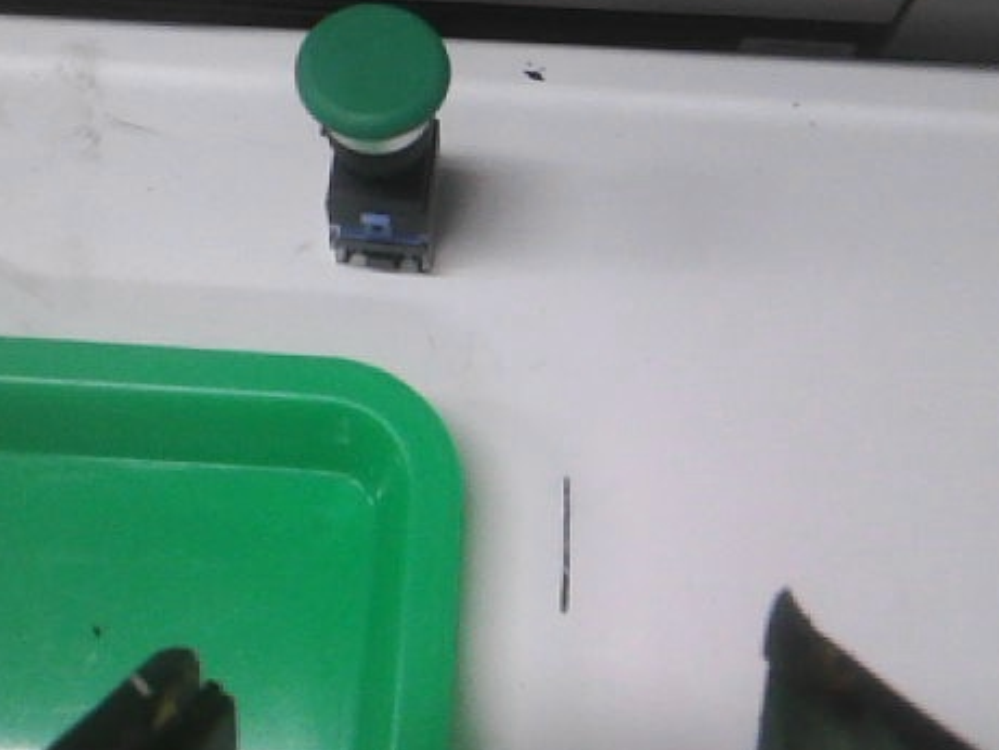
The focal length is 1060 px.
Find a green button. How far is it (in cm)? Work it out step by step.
Position in the image: (373, 72)
Edges: (295, 72), (449, 72)
Span in pixels = 449 - 295 = 154 px
Physical span ~ 3.8 cm
Depth = focal length * physical span / span in pixels = 1060 * 3.8 / 154 = 26.2 cm
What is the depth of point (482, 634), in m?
0.292
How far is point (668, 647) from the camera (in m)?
0.293
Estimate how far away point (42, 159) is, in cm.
33.8
